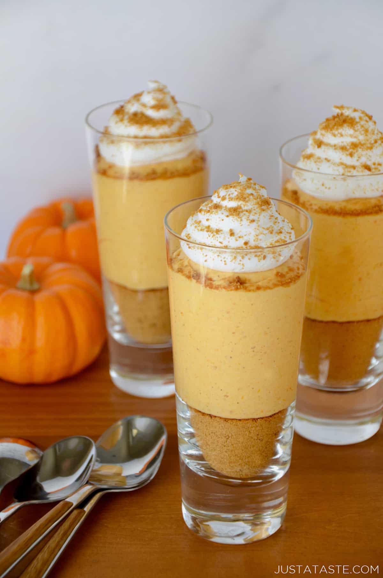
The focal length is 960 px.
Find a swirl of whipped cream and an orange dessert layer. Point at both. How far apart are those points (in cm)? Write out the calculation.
Swirl of whipped cream: at (238, 230), depth ≈ 36.5 cm
Orange dessert layer: at (236, 337), depth ≈ 36.6 cm
Difference in the image plane ≈ 4.1 cm
Depth difference = 36.6 − 36.5 = 0.1 cm
Straight-line distance = √(difference in the image plane² + depth difference²) = √(4.1² + 0.1²) = 4.1 cm
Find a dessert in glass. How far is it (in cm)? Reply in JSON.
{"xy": [236, 355], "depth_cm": 36.9}
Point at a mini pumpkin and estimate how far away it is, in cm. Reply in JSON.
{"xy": [59, 234], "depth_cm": 58.6}
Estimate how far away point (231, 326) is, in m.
0.36
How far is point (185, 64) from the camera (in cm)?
55.6
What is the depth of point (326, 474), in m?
0.43
